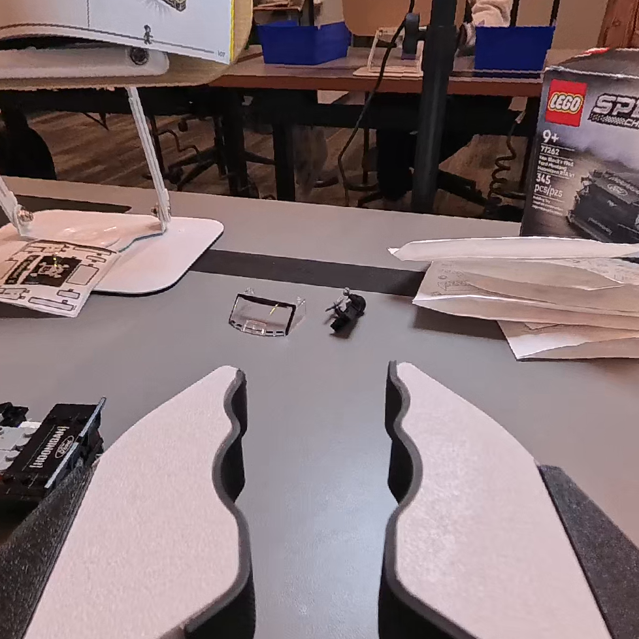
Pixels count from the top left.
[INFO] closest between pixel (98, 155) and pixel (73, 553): pixel (73, 553)
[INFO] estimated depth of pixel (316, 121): 178.3 centimeters
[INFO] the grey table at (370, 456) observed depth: 26.7 centimeters
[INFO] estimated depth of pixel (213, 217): 58.9 centimeters
